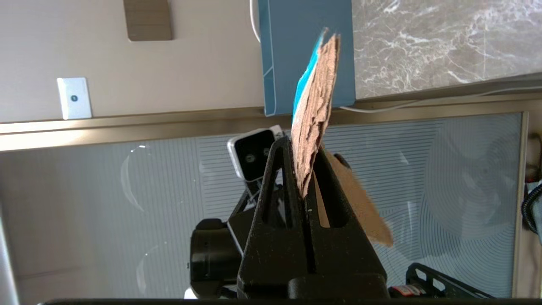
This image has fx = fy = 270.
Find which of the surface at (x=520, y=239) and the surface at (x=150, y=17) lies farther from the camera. surface at (x=520, y=239)
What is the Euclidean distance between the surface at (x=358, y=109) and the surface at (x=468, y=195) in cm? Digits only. 58.9
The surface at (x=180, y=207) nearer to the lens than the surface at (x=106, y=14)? No.
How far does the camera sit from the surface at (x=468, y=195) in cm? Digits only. 93.7
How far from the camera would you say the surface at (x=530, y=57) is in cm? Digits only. 25.8
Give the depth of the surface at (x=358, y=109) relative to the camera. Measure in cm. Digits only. 69.8
